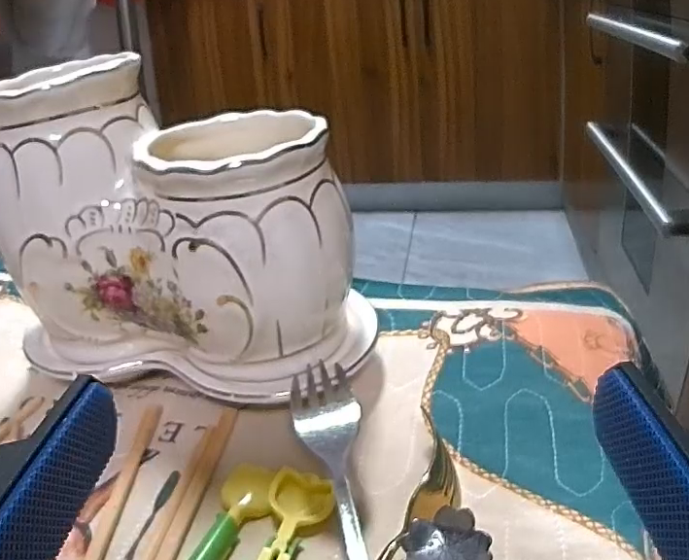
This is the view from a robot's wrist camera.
how much further is pixel [34, 412] than the ceramic holder @ [163, 260] from the cam
1.7 in

Estimate the true distance between pixel [214, 207] and the ceramic holder @ [163, 260].
1.2 in

Any idea how far pixel [317, 227] is from pixel [82, 202]?
3.8 in

Between pixel [34, 412] and pixel [121, 549], how far is it?
4.2 in

Along the viewing direction, how far away is pixel [637, 39]?
26.3 in

